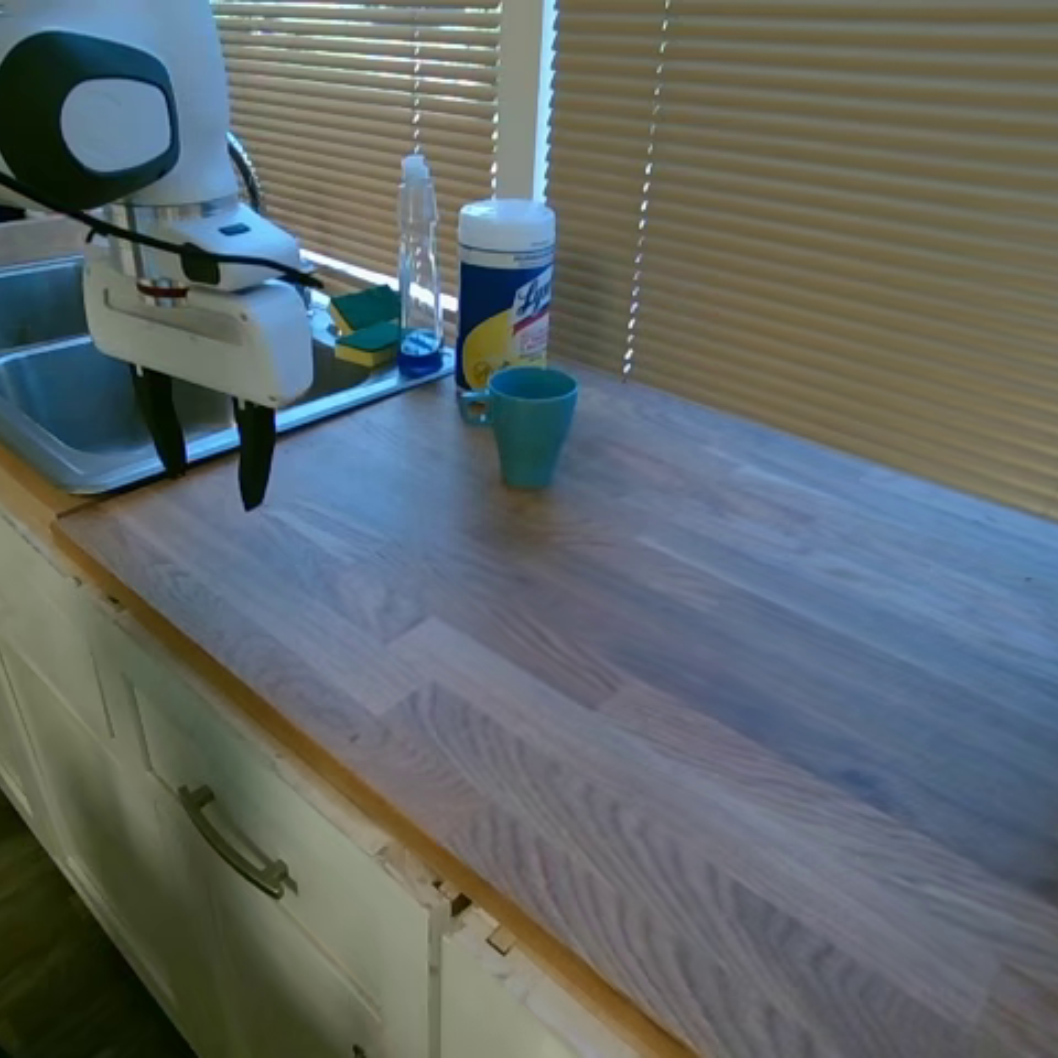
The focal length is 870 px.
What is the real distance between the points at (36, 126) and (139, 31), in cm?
9.2
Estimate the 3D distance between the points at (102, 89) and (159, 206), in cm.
9.1
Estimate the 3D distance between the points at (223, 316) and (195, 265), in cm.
4.0
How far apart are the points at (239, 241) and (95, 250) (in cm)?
16.0
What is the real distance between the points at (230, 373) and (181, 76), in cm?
17.7
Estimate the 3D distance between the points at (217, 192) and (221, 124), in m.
0.040
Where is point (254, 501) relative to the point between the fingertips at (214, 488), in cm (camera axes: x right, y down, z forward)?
3.7, 1.1, -2.9
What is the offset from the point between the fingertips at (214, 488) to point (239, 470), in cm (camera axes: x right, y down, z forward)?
2.9, -1.1, -4.5
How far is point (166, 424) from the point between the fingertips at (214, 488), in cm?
6.1
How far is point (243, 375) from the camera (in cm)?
57.4
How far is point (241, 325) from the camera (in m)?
0.555
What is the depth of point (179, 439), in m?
0.686
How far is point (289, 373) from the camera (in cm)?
56.3
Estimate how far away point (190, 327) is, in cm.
58.5
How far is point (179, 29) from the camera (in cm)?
49.0
